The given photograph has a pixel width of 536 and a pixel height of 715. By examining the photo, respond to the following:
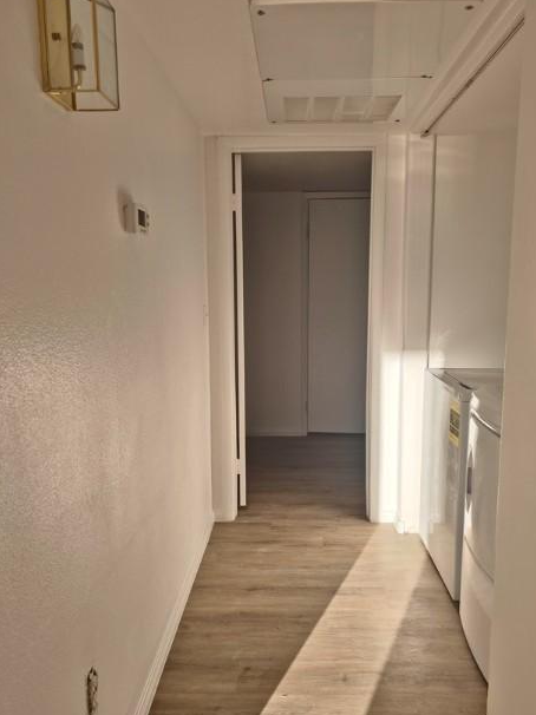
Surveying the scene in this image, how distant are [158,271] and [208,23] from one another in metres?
0.83

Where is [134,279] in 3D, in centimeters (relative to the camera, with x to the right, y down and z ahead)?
(-42, -25, 185)

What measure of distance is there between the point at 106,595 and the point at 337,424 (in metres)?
4.07

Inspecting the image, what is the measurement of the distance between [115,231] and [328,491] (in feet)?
9.26

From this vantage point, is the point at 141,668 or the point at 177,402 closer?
the point at 141,668

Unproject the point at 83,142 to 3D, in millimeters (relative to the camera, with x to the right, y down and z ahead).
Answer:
(-447, -520, 1433)

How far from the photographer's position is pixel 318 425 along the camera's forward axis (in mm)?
5492

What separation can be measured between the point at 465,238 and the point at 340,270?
2.21m

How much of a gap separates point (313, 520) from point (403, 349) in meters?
1.19

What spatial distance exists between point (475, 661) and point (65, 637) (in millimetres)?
1647

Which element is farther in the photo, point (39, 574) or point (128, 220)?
point (128, 220)

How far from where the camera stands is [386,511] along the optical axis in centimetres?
352

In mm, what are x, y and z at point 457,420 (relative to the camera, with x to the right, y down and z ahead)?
(833, 278, 2516)

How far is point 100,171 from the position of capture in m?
1.57

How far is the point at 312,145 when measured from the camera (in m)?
3.33

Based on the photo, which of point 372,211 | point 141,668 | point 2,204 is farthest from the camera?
point 372,211

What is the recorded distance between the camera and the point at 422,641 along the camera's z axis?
7.61 ft

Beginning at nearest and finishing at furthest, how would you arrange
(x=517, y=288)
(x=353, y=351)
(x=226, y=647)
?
(x=517, y=288)
(x=226, y=647)
(x=353, y=351)

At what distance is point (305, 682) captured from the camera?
2.09 metres

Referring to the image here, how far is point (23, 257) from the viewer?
3.61 feet

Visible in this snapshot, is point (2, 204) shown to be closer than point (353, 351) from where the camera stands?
Yes

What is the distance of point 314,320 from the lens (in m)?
5.36

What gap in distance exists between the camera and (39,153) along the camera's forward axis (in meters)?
1.19
